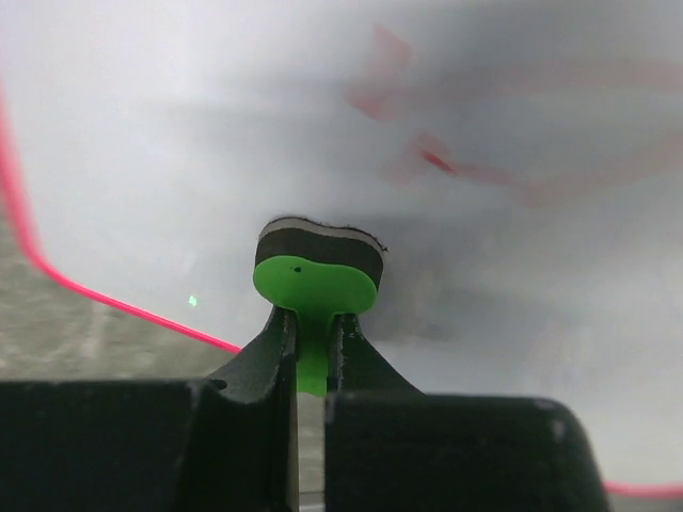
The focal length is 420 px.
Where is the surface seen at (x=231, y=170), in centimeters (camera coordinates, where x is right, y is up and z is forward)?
(-3.3, 2.7, 12.7)

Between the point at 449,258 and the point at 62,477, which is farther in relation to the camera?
the point at 449,258

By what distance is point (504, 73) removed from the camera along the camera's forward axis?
0.10 m

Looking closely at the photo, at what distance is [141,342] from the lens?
22.6 centimetres

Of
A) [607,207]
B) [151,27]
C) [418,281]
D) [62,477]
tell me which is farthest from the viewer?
[418,281]

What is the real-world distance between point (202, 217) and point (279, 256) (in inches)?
1.44

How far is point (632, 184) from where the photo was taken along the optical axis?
120mm

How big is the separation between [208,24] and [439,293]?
110 mm

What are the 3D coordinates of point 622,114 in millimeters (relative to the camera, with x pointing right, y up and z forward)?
(73, 37, 106)

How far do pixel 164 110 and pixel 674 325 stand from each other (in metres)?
0.19

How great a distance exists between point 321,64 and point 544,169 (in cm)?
6.9

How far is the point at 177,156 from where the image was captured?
12.7cm

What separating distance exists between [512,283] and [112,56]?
0.14 m

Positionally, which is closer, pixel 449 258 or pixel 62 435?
pixel 62 435

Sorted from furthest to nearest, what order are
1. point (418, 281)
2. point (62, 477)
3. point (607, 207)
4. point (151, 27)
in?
1. point (418, 281)
2. point (607, 207)
3. point (151, 27)
4. point (62, 477)

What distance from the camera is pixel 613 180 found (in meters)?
0.12

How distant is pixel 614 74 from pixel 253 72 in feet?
0.29

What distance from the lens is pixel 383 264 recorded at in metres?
0.14

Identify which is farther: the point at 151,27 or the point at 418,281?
the point at 418,281

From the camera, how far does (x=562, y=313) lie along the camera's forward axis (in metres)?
0.15

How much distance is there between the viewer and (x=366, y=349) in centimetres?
10.2

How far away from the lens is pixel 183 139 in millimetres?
123

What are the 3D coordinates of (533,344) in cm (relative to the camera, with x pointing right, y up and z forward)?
(7.7, -3.4, 16.6)
